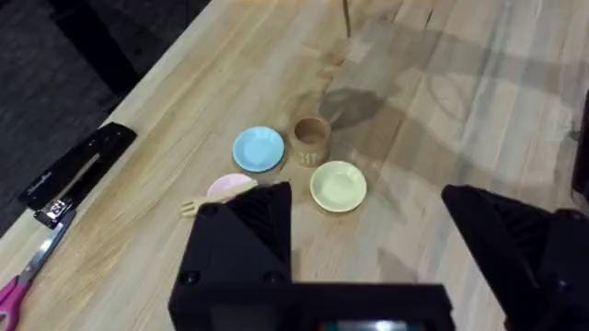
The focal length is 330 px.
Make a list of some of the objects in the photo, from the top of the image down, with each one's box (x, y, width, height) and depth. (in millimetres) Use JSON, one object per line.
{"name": "black stapler", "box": [572, 92, 17, 121], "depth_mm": 459}
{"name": "brown cup", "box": [288, 116, 43, 51], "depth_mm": 490}
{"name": "black stapler", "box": [18, 122, 118, 107], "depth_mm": 472}
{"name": "blue plate", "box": [233, 127, 51, 46], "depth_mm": 521}
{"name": "pale yellow plate", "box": [310, 161, 57, 51], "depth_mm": 486}
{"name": "pink plate", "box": [207, 173, 45, 24], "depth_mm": 493}
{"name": "wooden fork", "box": [179, 180, 80, 38], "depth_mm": 488}

